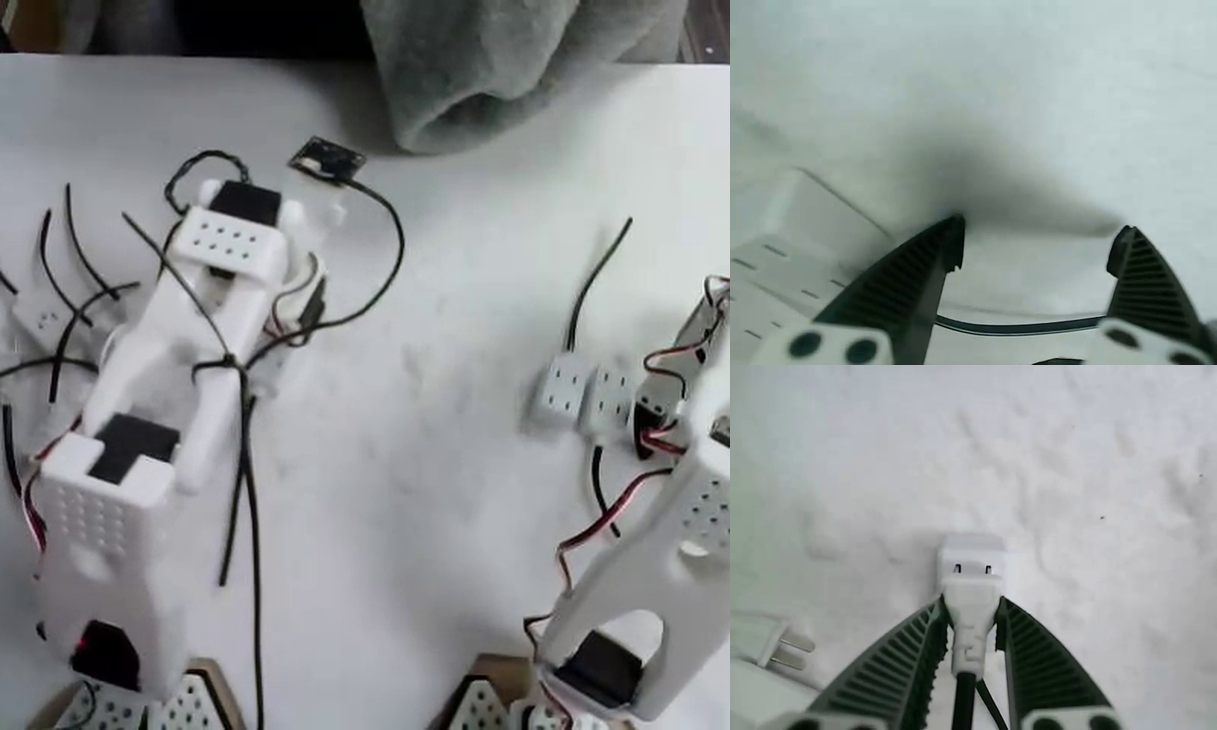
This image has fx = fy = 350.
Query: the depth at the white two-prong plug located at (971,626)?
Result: 4.6 inches
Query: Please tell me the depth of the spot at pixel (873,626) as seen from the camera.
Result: 6.4 inches
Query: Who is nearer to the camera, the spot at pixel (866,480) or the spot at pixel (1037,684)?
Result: the spot at pixel (1037,684)
